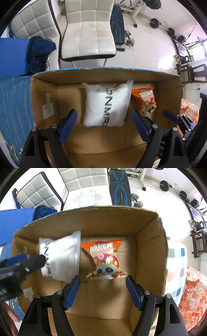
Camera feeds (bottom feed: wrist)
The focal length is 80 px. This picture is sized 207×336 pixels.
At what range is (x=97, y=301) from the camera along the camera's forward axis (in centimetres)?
18.8

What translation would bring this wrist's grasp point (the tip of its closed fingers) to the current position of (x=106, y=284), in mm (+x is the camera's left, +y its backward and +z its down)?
(-8, -58, 37)

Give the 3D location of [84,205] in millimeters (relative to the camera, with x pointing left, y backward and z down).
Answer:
(148, -533, -394)

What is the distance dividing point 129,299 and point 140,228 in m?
0.17

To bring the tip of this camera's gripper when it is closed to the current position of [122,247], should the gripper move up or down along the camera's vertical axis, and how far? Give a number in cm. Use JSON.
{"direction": "up", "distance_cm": 5.4}

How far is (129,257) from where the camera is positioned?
18.3cm

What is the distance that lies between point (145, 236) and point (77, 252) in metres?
0.14

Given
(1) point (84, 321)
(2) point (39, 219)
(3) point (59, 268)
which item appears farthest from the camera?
(1) point (84, 321)

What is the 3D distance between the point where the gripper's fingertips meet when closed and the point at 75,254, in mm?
75

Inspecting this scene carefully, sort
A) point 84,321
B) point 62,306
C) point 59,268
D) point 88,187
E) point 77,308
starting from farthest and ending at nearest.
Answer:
point 88,187
point 77,308
point 84,321
point 59,268
point 62,306

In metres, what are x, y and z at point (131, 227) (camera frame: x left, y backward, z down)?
(-0.051, -0.135, -0.050)

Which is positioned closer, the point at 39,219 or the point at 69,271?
the point at 39,219

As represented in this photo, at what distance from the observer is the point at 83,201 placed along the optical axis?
0.54 m

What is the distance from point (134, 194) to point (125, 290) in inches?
47.90

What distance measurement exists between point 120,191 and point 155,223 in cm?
107.6

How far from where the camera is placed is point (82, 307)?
19.0cm

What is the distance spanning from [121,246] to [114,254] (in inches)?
1.97

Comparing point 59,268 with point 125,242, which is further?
point 125,242

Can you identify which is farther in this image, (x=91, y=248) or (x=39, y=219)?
(x=91, y=248)

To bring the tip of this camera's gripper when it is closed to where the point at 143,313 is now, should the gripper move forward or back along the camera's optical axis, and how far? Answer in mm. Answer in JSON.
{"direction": "back", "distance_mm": 83}

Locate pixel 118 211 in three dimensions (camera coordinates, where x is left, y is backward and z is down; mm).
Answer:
(-19, -91, -55)

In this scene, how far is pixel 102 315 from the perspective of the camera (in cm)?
18.3

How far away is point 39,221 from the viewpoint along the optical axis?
3.72 inches

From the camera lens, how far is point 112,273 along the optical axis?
14.6 cm

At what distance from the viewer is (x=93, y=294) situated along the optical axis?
0.19 meters

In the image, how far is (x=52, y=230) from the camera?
5.58 inches

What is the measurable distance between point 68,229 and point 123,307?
233mm
